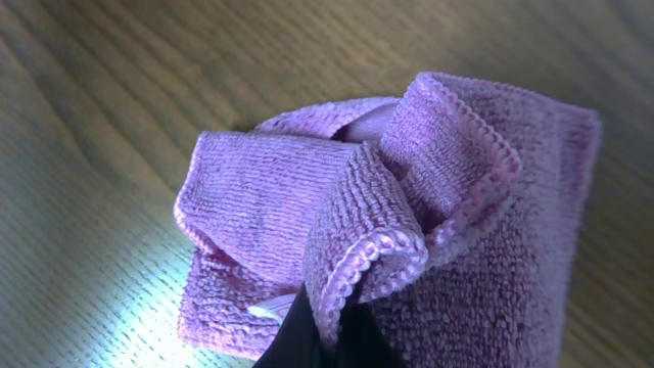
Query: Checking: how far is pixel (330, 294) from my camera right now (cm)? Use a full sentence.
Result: Measured from the camera, pixel (330, 294) is 6.9 cm away.
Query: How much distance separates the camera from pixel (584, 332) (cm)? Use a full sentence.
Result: Measured from the camera, pixel (584, 332) is 15.5 cm away.
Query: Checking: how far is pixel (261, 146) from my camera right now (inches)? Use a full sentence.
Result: The camera sees pixel (261, 146) at a depth of 5.4 in.
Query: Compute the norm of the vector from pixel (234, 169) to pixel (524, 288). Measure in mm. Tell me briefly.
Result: Straight-line distance, pixel (234, 169) to pixel (524, 288): 114 mm.
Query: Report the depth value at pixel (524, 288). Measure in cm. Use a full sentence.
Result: The camera is separated from pixel (524, 288) by 10.6 cm.
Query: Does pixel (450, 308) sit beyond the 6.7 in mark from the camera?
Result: Nope.
